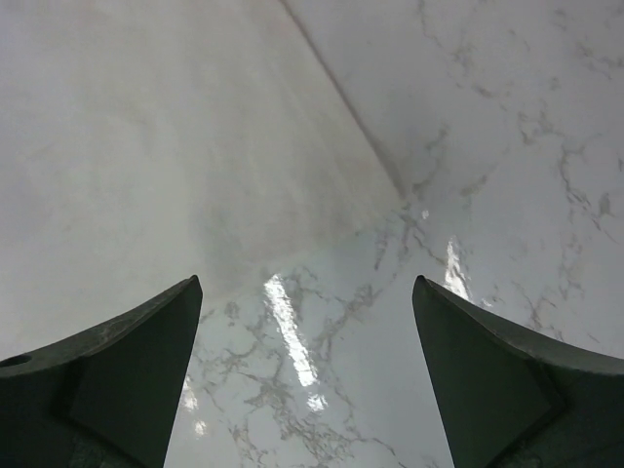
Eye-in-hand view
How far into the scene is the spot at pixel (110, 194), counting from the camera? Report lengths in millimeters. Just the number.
263
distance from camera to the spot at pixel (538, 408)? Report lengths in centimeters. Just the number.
6.8
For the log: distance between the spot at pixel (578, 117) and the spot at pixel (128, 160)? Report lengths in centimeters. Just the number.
27.1
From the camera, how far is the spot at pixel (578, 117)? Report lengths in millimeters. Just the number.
198
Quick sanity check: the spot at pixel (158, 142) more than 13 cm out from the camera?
Yes.
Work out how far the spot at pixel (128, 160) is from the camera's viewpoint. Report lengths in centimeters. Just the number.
25.7
